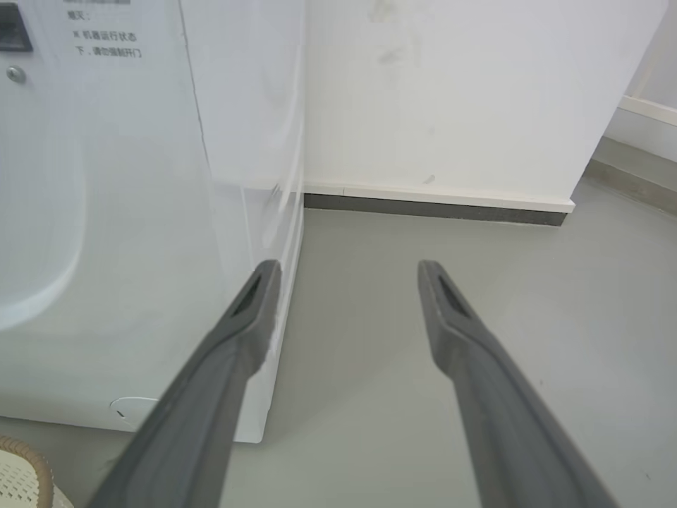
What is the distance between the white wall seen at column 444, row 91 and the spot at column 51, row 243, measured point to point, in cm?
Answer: 70.6
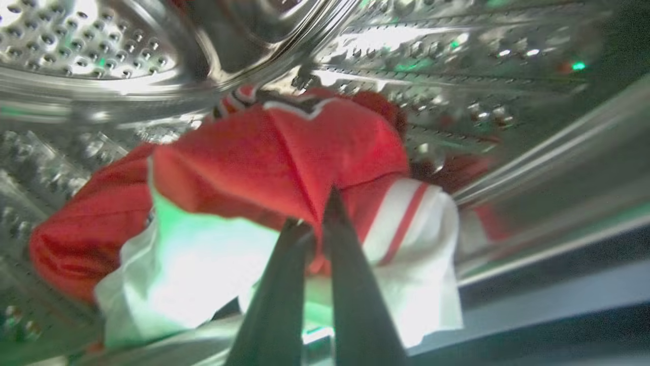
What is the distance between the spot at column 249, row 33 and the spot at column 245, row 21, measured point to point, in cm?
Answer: 1.5
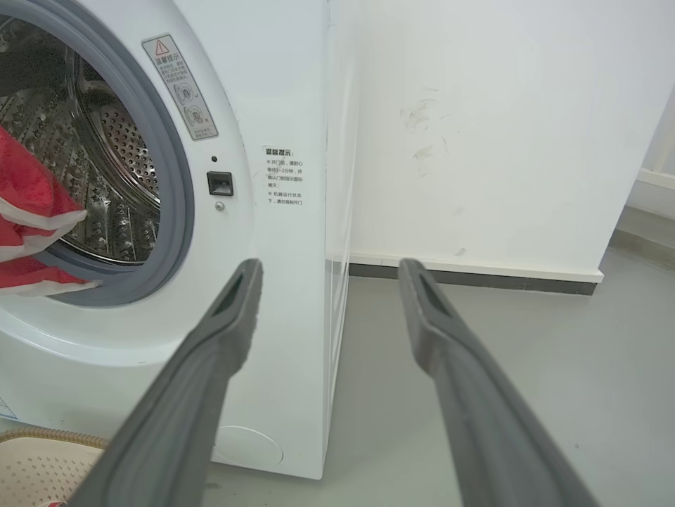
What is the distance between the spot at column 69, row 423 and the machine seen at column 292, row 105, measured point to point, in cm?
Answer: 62.5
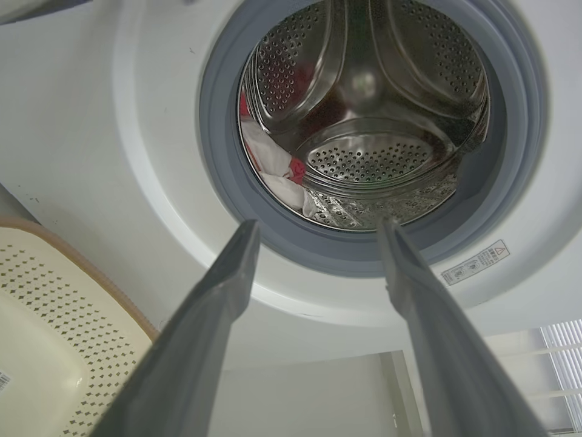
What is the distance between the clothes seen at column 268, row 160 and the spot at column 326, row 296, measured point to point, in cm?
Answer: 24.1
